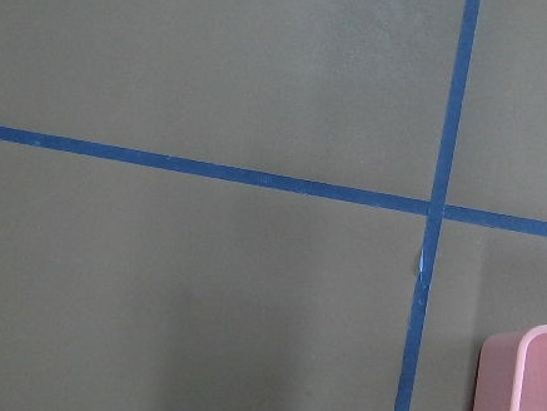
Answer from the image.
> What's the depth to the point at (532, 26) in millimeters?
I'd estimate 411 mm.
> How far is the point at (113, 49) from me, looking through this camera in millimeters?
About 437 mm.
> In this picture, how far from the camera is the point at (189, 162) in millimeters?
It's 418 mm away.
